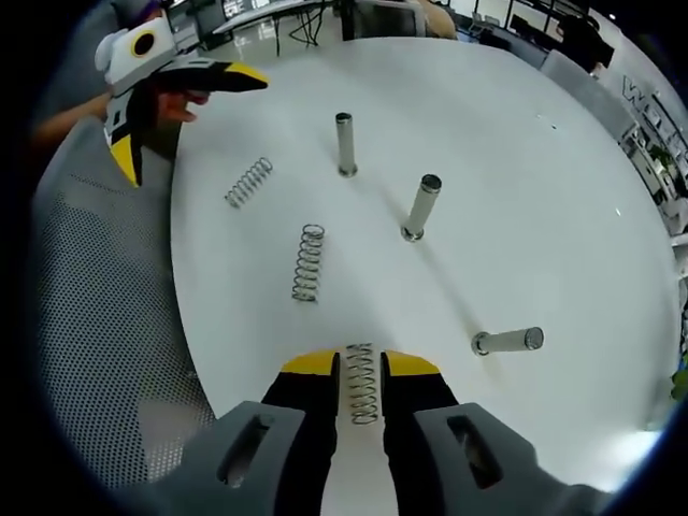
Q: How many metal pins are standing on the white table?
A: There are three metal pins standing on the table.
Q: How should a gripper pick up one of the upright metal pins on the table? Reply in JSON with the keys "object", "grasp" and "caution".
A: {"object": "upright metal pin", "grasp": "close the jaws around the shaft from opposite sides", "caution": "approach slowly so the pin isn't knocked over"}
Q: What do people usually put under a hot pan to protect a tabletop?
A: A trivet or heatproof mat
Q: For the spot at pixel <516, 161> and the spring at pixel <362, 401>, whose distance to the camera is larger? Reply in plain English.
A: The spot at pixel <516, 161> is the farther one.
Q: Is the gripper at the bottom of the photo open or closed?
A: It is nearly closed, with its jaws on either side of a coil spring.
